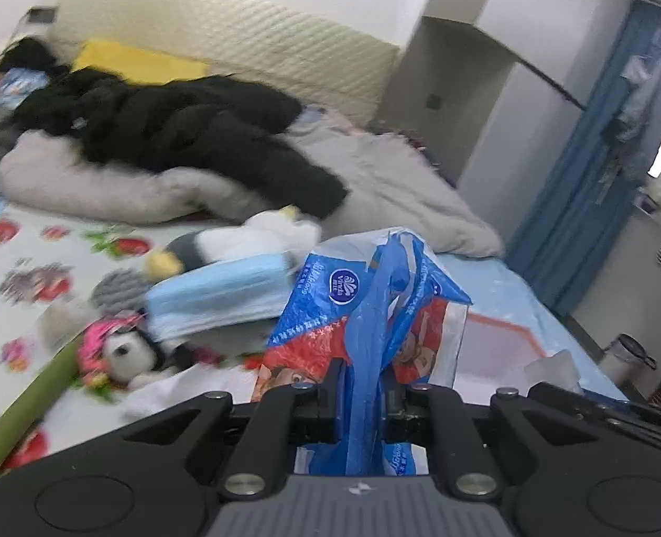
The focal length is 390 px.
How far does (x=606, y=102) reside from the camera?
1.852 m

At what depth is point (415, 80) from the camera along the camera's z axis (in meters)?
2.070

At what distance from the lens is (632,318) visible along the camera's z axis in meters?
1.842

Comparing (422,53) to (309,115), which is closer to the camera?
(309,115)

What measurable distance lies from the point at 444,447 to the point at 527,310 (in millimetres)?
972

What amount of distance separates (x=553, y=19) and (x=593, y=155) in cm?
91.2

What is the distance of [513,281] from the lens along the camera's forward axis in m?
1.040

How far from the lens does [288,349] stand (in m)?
0.152

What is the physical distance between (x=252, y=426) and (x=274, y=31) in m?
2.020

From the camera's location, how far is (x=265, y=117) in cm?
94.5

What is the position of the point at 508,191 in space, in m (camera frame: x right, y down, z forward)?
(1.091, -0.485, 2.223)

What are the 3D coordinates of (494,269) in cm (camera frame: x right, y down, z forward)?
(47.1, 0.0, 106.8)

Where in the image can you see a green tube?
(12,419)

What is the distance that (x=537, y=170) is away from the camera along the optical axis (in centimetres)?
218.7

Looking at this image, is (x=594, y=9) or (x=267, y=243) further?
(x=594, y=9)

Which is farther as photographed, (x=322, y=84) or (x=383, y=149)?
(x=322, y=84)

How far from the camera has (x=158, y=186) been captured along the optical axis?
0.676 meters

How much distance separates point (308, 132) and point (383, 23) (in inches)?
47.88
